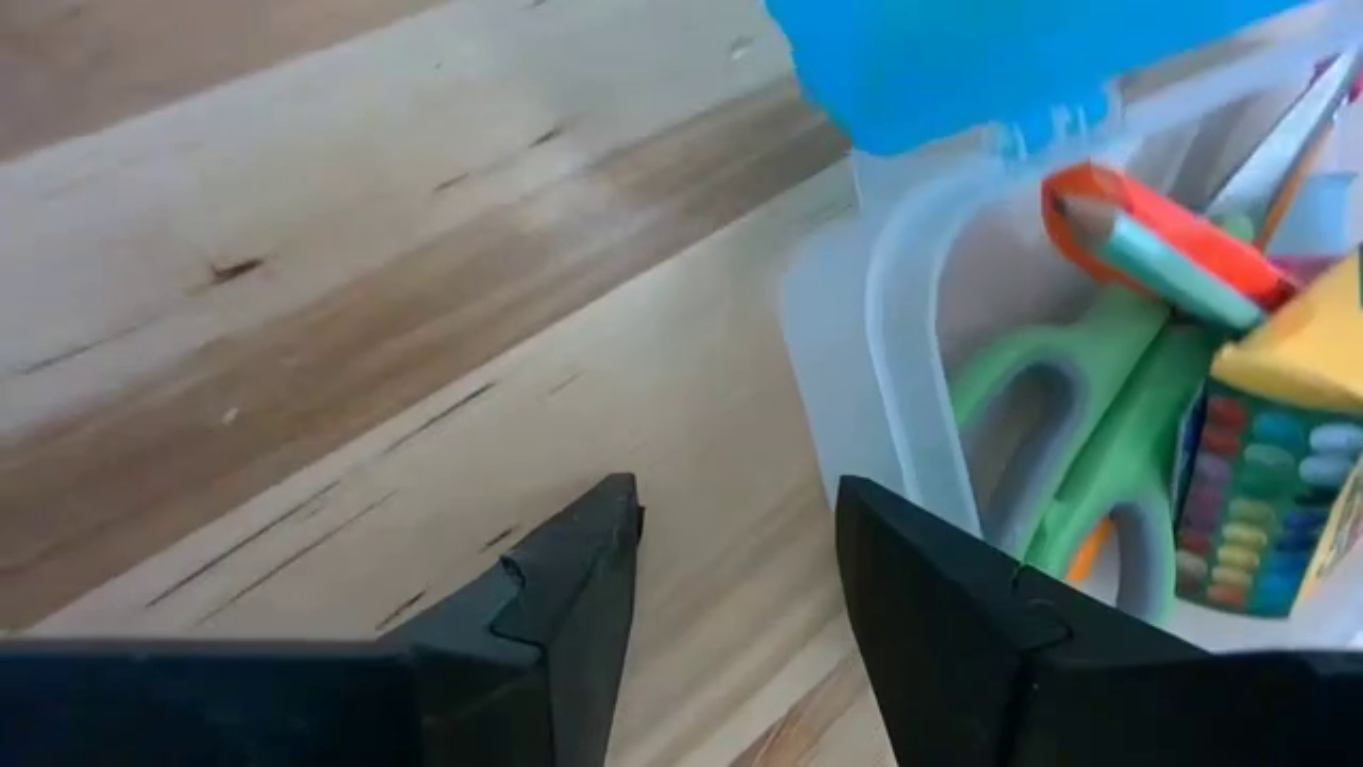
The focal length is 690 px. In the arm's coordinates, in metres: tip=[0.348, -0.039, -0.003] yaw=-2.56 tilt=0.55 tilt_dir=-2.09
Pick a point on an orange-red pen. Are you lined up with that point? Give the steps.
Orange-red pen: pixel (1153, 224)
Where the gripper would land: (717, 495)
Error right in the image ~ 0.073 m
Error up in the image ~ 0.047 m
Image right, in the arm's axes = (cos(yaw), sin(yaw)) = (cos(-2.56), sin(-2.56)) = (-0.836, -0.549)
Image up, in the arm's axes = (-sin(yaw), cos(yaw)) = (0.549, -0.836)
Move = error right * image right + error up * image up = 0.073 * (-0.836, -0.549) + 0.047 * (0.549, -0.836) = (-0.035, -0.079) m
Target = tip + move = (0.348, -0.039) + (-0.035, -0.079) = (0.313, -0.118) m
Length of the move = sqrt((-0.035)**2 + (-0.079)**2) = 0.086 m
Lined up (within 0.02 m)? 0.086 >= 0.02, so no
